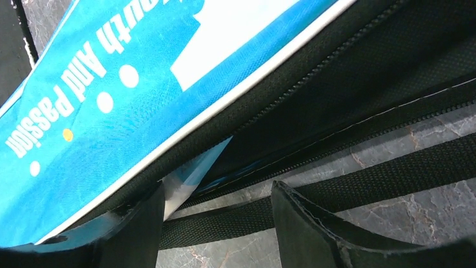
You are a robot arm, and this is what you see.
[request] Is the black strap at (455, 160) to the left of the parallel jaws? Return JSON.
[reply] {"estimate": false}
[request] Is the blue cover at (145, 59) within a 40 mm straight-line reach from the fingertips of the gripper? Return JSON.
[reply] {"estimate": false}
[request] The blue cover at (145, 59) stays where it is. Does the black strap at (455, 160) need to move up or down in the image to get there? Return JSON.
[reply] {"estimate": "up"}
